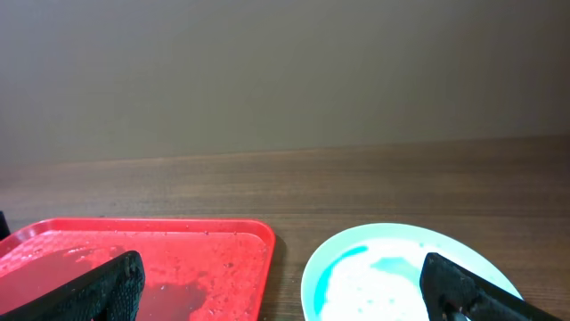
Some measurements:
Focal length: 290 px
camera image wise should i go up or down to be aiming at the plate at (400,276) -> Down.
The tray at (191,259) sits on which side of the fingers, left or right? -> Left.
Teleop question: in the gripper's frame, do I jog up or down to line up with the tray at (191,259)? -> Down.
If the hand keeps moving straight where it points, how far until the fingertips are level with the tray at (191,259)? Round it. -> 8 inches.
